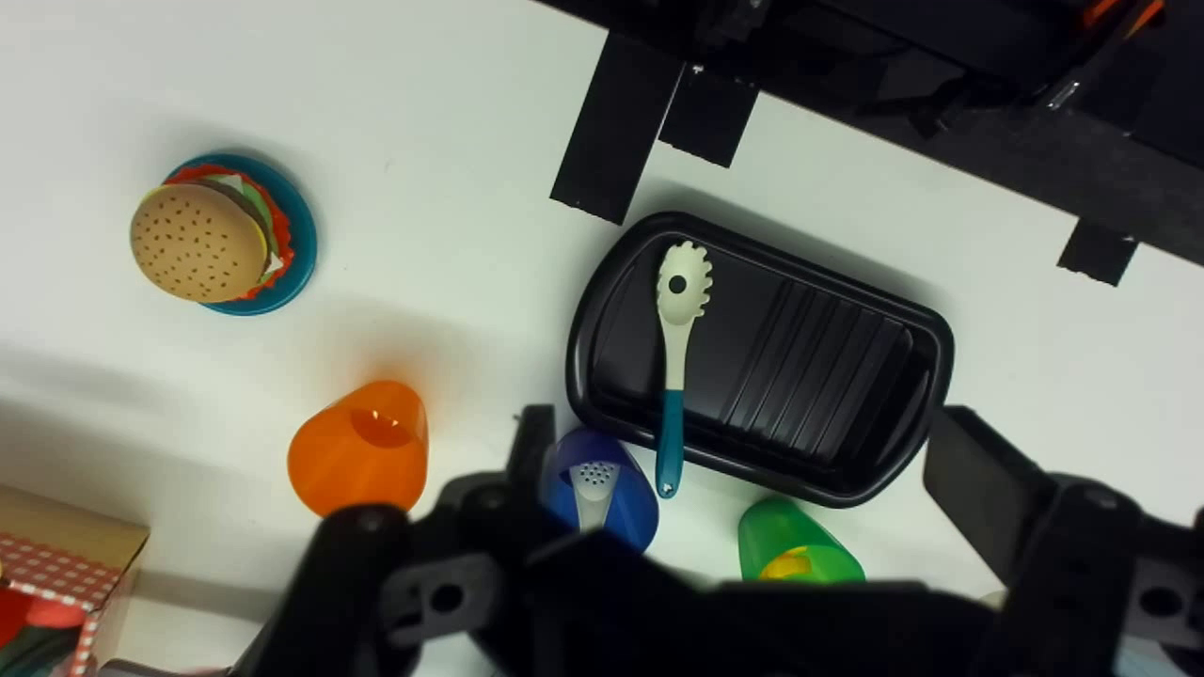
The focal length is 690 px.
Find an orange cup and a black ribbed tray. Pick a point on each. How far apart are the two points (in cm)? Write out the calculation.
Orange cup: pixel (348, 460), depth ~ 45.1 cm
Black ribbed tray: pixel (800, 368), depth ~ 48.2 cm
Difference in the image plane ~ 31.0 cm
Depth difference = 48.2 - 45.1 = 3.1 cm
Straight-line distance = sqrt(difference in the image plane**2 + depth difference**2) = sqrt(31.0**2 + 3.1**2) = 31.2 cm
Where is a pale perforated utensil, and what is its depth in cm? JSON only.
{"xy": [594, 484], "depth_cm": 42.6}
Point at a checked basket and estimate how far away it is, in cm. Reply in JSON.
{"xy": [65, 574], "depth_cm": 40.7}
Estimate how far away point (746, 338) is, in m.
0.473
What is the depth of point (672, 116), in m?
0.432
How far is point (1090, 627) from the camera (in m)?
0.080
